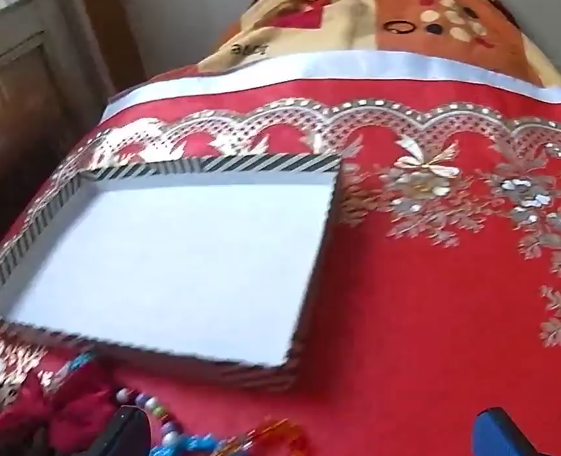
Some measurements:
How far off is the spot at pixel (347,255) from whoever took this picture? Round it. Answer: 32 cm
Taking 30 cm as the threshold, is the spot at pixel (253,90) beyond it from the camera? Return a boolean. Answer: True
Give an estimate of the distance between the spot at pixel (270,384) and the spot at pixel (198,207). Round it. Answer: 22 cm
what is distance of the spot at pixel (270,384) to the camera
Round it. Answer: 23 cm
How far back from the lens is the spot at pixel (312,55)? Round it. Answer: 51 cm
i need the depth for the spot at pixel (198,207)
Round it. Answer: 40 cm
What's the distance from my viewpoint to the spot at pixel (495,329)? Round it. Answer: 24 cm
